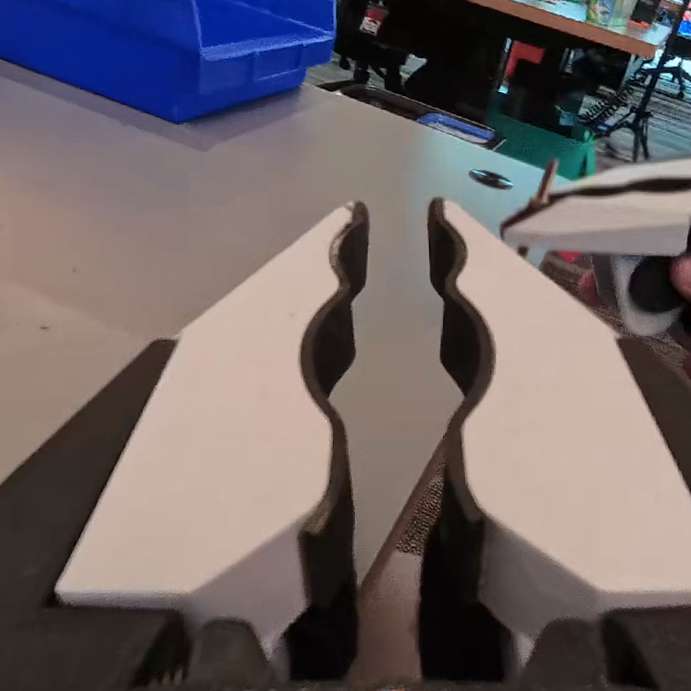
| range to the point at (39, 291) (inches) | 10.2 |
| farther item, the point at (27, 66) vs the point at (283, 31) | point at (283, 31) |
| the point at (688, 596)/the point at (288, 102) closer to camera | point at (688, 596) |
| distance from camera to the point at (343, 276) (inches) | 4.5 |
